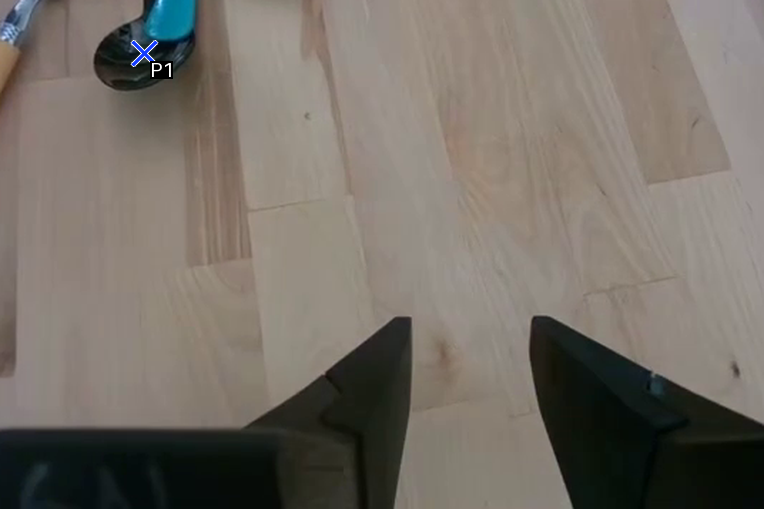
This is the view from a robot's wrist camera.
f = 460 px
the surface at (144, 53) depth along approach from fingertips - 12 cm
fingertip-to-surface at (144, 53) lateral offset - 13 cm to the left
